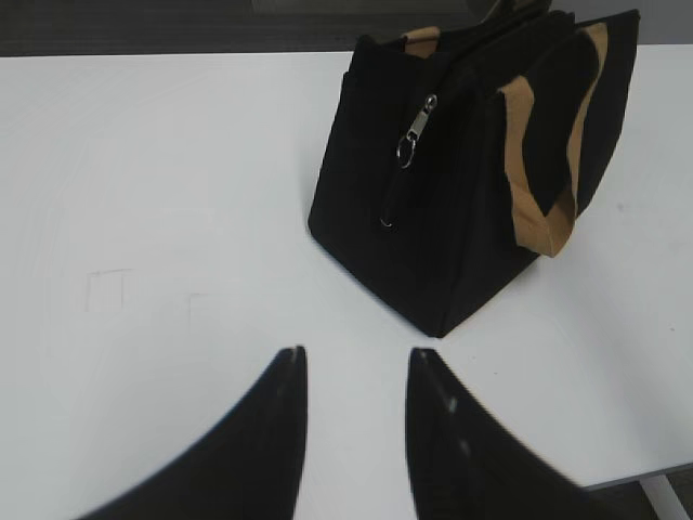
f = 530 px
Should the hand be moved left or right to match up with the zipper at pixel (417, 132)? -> right
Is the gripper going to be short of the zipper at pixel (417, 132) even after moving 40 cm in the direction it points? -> no
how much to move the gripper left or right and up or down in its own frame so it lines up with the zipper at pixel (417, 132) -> right 3.7 cm and up 2.5 cm
